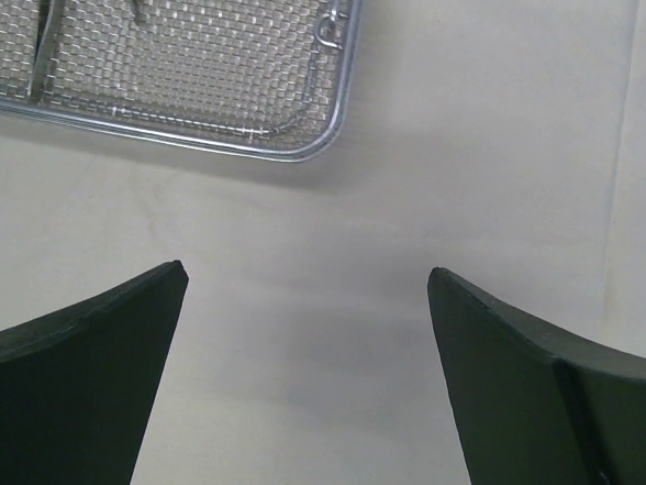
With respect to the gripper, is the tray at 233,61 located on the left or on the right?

The tray at 233,61? left.

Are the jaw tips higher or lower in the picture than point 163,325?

The jaw tips are higher in the picture.

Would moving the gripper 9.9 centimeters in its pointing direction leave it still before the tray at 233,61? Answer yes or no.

Yes.

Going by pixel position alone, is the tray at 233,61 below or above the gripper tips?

The tray at 233,61 appears above the gripper tips in the frame.

